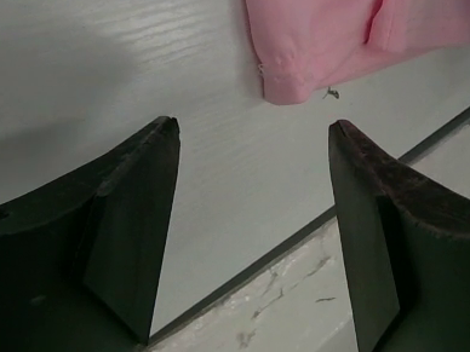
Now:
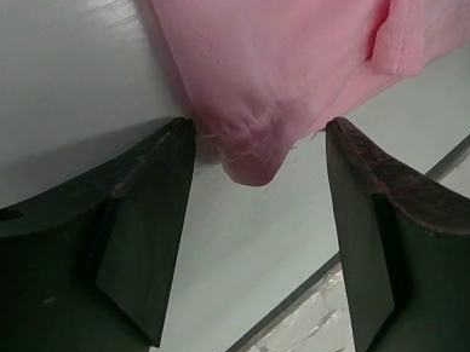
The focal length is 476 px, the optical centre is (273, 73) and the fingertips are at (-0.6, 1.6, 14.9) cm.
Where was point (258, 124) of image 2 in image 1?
[297, 60]
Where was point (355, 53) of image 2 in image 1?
[358, 34]
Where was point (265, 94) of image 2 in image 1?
[303, 42]
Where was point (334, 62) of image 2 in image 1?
[346, 35]
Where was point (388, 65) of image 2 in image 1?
[380, 42]
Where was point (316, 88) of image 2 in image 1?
[333, 50]
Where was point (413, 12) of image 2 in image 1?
[399, 5]
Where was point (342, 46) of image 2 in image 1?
[351, 24]
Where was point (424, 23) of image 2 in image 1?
[406, 16]
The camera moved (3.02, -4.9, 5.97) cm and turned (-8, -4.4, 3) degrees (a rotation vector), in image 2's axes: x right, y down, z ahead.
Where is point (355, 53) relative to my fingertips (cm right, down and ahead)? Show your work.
Match in image 1: (358, 34)
Lens distortion: small
Corrected for the turn = (358, 34) rotated by (8, 4.4, -3) degrees = (395, -41)
Disparity in y = -41 - 53 = -94 px
Pixels from centre = -41 - 73 = -114 px
Depth = (focal length * move down - pixels from centre * move ahead) / disparity = (476 * (-4.9) - (-114) * 5.97) / (-94) = (-2332.4 - (-680.58)) / (-94) = -1651.82 / (-94) = 17.6 cm
Right of the camera = (x - centre x) * depth / focal length = (355 - 273) * 17.6 / 476 = 3.0 cm
Down from the camera = (y - centre y) * depth / focal length = (53 - 73) * 17.6 / 476 = -0.7 cm
From the fingertips = (right, down, depth) - fingertips = (3.0, -0.7, 17.6) - (-0.6, 1.6, 14.9) = (3.6, -2.3, 2.7) cm
Between the fingers? no
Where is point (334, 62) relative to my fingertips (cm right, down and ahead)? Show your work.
Match in image 1: (346, 35)
Lens distortion: small
Corrected for the turn = (346, 35) rotated by (8, 4.4, -3) degrees = (382, -39)
Disparity in y = -39 - 62 = -101 px
Pixels from centre = -39 - 73 = -112 px
Depth = (focal length * move down - pixels from centre * move ahead) / disparity = (476 * (-4.9) - (-112) * 5.97) / (-101) = (-2332.4 - (-668.64)) / (-101) = -1663.76 / (-101) = 16.5 cm
Right of the camera = (x - centre x) * depth / focal length = (334 - 273) * 16.5 / 476 = 2.1 cm
Down from the camera = (y - centre y) * depth / focal length = (62 - 73) * 16.5 / 476 = -0.4 cm
From the fingertips = (right, down, depth) - fingertips = (2.1, -0.4, 16.5) - (-0.6, 1.6, 14.9) = (2.7, -2.0, 1.6) cm
Between the fingers? no
